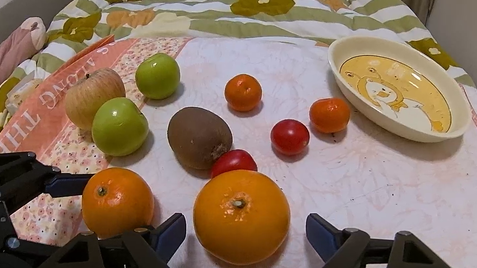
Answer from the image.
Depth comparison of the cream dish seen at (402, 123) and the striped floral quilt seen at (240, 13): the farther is the striped floral quilt.
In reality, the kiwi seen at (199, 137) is 49 millimetres wide.
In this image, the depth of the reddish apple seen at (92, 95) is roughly 205 millimetres.
